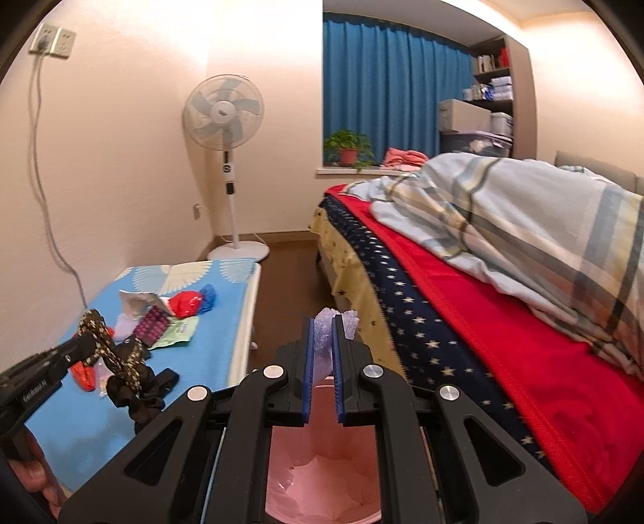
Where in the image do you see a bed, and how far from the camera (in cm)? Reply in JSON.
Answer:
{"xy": [502, 322], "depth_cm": 22.2}

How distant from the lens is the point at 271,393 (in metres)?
0.071

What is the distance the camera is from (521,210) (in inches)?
10.44

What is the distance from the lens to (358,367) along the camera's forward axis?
0.278 feet

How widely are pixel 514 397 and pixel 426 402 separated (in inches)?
6.48

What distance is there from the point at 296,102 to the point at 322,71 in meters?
0.298

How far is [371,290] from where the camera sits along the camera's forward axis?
1.502 feet

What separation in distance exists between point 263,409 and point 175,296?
50.8 cm

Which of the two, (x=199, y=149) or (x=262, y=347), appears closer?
(x=262, y=347)

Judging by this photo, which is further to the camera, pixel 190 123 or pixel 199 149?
pixel 199 149

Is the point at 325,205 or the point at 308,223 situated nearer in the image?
the point at 325,205

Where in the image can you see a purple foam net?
[324,339]

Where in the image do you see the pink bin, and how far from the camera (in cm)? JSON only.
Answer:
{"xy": [322, 475], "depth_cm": 39.8}

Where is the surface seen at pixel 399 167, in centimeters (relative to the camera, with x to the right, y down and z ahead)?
(58.0, -72.4, 169.1)

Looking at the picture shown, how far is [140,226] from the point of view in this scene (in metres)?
0.730

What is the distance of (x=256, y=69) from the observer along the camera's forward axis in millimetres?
1205

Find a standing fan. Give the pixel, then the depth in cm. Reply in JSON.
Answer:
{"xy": [226, 161], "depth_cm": 125.3}

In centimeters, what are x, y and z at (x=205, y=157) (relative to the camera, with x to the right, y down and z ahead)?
(-76.8, -70.8, 140.4)

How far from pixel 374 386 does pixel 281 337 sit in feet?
2.958

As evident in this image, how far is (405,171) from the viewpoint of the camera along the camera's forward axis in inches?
64.46

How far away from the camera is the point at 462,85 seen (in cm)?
188.6
